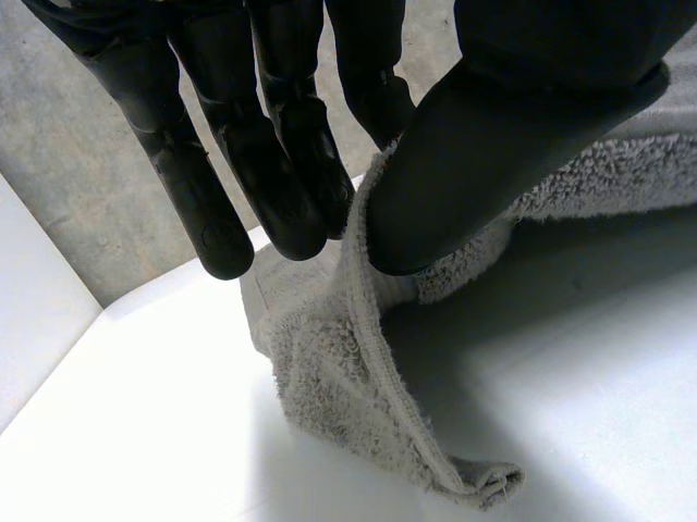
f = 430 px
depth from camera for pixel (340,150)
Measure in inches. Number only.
26.4
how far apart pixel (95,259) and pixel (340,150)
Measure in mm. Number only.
405
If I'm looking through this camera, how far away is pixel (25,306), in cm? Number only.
49.3
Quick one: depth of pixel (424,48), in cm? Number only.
65.5
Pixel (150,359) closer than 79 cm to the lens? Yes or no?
yes
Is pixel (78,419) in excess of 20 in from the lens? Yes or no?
no
